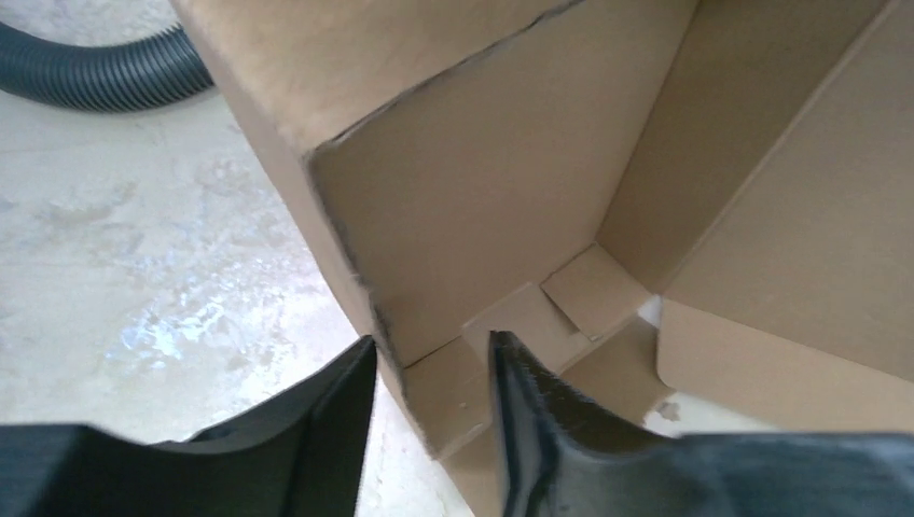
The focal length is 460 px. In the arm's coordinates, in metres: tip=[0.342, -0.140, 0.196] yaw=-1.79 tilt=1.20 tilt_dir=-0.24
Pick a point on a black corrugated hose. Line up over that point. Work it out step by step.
Black corrugated hose: at (135, 75)
Where the gripper would land: (436, 388)
Gap right in the picture: about -0.226 m
Gap up in the picture: about 0.216 m
Picture right, in the arm's axes = (cos(yaw), sin(yaw)) = (cos(-1.79), sin(-1.79)) = (-0.217, -0.976)
Picture up, in the arm's axes = (-sin(yaw), cos(yaw)) = (0.976, -0.217)
Move = gap right * picture right + gap up * picture up = -0.226 * (-0.217, -0.976) + 0.216 * (0.976, -0.217) = (0.260, 0.174) m
Target = tip + move = (0.342, -0.140) + (0.260, 0.174) = (0.602, 0.034) m
Distance to move = sqrt(0.260^2 + 0.174^2) = 0.313 m
Lined up before the move (within 0.02 m)? 0.313 >= 0.02, so no
